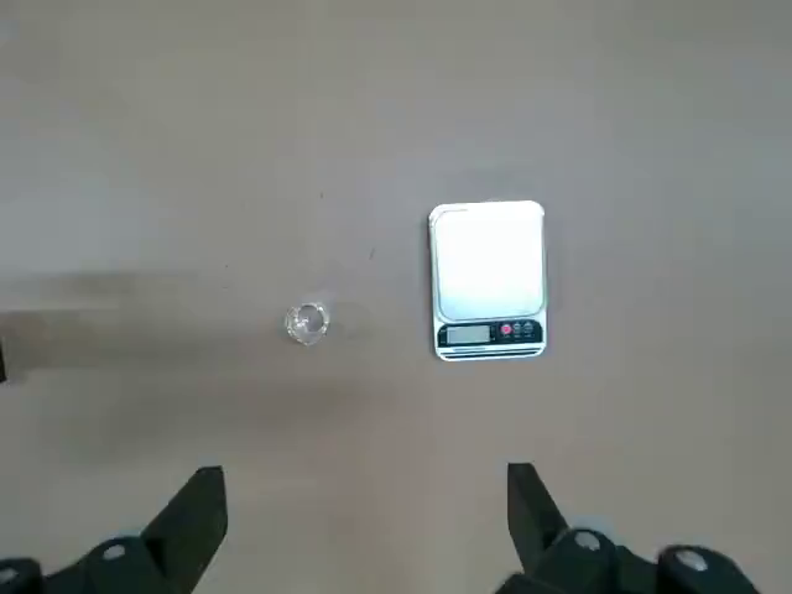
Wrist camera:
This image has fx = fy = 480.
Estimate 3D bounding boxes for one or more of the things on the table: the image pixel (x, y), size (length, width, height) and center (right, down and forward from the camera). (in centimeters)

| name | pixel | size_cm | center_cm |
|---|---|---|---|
| silver digital scale | [489, 260] | [20.1, 14.5, 3.1] | [11.9, -1.9, 62.1] |

